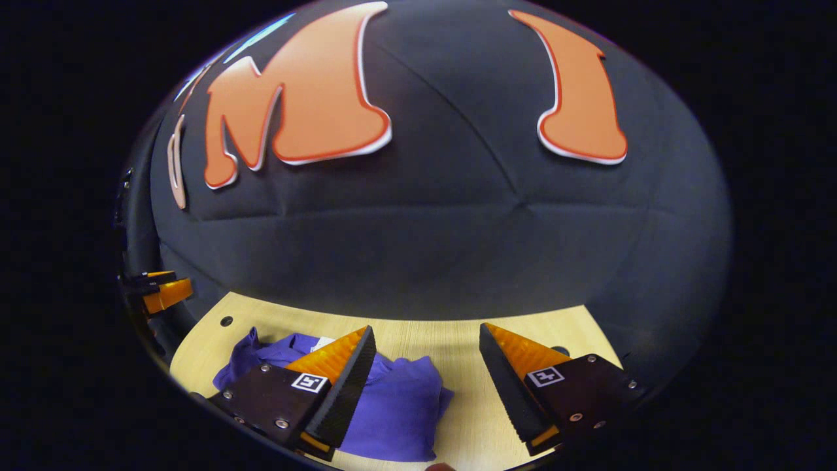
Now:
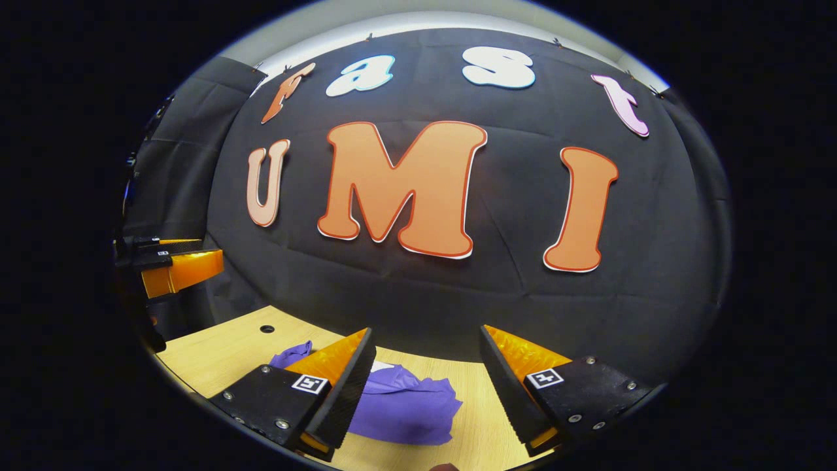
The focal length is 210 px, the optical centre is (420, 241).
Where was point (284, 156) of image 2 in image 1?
[180, 130]
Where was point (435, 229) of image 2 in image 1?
[320, 118]
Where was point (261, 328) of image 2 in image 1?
[222, 322]
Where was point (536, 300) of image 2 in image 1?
[542, 214]
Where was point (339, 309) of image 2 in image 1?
[271, 277]
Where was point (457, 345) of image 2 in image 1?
[430, 300]
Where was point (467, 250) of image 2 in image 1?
[381, 132]
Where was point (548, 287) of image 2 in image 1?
[558, 189]
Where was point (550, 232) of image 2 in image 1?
[538, 87]
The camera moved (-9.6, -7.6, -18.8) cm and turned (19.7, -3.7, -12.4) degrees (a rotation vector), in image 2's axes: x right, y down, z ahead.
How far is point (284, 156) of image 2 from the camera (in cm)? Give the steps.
In image 1: (180, 130)
Lens distortion: too large to triangulate
Estimated depth: about 45.8 cm
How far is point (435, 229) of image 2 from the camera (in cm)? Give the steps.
In image 1: (320, 118)
Lens distortion: too large to triangulate
Estimated depth: about 40.1 cm
